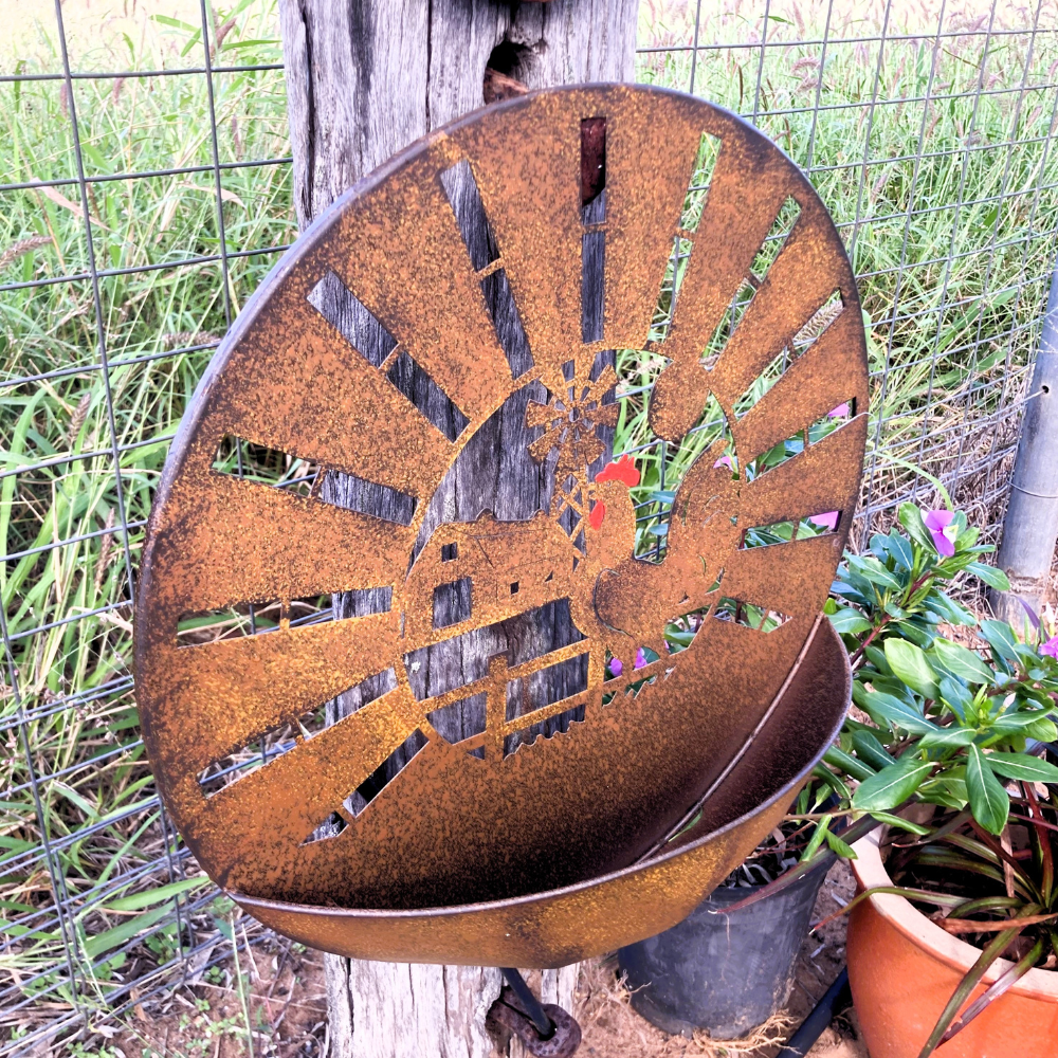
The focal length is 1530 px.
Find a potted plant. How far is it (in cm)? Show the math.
Pixel: (806, 843)
Edges: (688, 1029), (954, 517)
Apparent size = sqrt((954 - 688)^2 + (1029 - 517)^2) = 577 px
Actual size ≈ 35.5 cm
Depth = focal length * actual size / apparent size = 1530 * 35.5 / 577 = 94.1 cm
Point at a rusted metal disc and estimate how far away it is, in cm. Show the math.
Pixel: (421, 575)
Edges: (345, 949), (688, 98)
Apparent size = sqrt((688 - 345)^2 + (949 - 98)^2) = 918 px
Actual size ≈ 39.2 cm
Depth = focal length * actual size / apparent size = 1530 * 39.2 / 918 = 65.3 cm
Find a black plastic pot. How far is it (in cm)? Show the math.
Pixel: (723, 962)
Edges: (638, 1010), (828, 864)
Apparent size = sqrt((828 - 638)^2 + (1010 - 864)^2) = 240 px
Actual size ≈ 15.1 cm
Depth = focal length * actual size / apparent size = 1530 * 15.1 / 240 = 96.3 cm
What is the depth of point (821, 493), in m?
0.73
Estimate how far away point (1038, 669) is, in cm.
84.6
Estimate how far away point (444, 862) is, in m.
0.67
